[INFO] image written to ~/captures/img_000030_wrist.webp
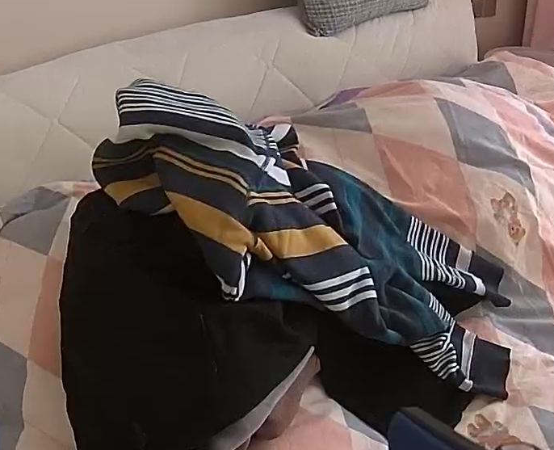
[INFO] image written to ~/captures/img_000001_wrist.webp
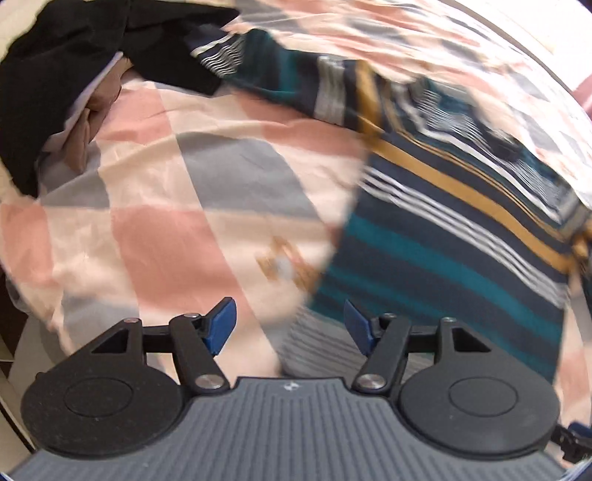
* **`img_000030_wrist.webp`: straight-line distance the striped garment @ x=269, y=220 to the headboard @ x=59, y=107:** 497 millimetres
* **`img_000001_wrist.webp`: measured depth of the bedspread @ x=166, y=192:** 301 millimetres
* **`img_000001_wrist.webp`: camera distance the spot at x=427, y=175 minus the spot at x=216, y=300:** 77 millimetres
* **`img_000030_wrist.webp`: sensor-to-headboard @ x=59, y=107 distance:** 917 millimetres
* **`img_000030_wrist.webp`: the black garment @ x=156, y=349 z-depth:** 535 millimetres
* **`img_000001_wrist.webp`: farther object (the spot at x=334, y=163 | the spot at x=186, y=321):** the spot at x=334, y=163
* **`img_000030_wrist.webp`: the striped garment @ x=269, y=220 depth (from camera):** 606 millimetres
